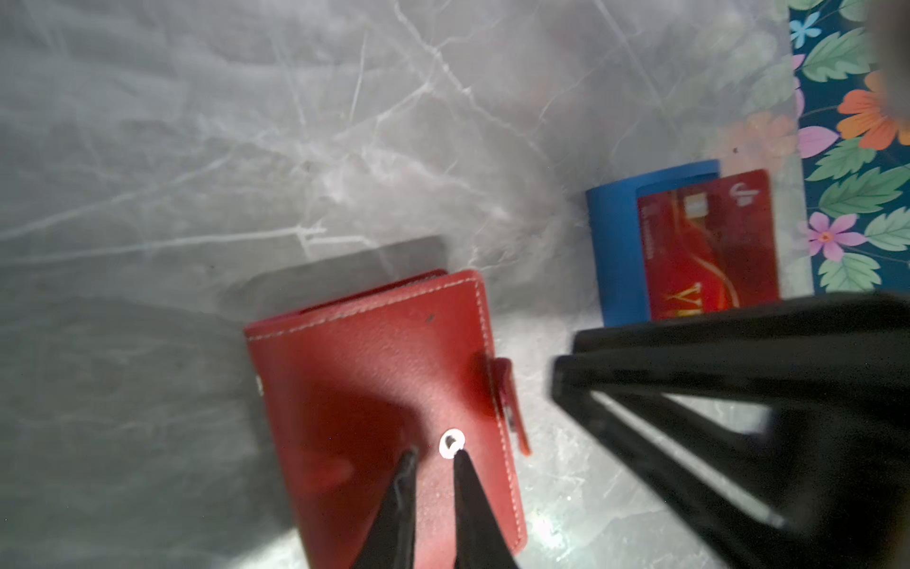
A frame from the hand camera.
* **end effector lateral offset to the red credit card:** 13.1cm to the right.
* **end effector lateral offset to the red card holder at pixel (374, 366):** 2.1cm to the left.
* **Wrist-cam up/down from the tool axis toward the red credit card:** Up.
* **wrist frame vert delta from the gripper axis to the red card holder:** 2.4cm up.
* **axial distance tip to the red card holder:** 1.3cm.
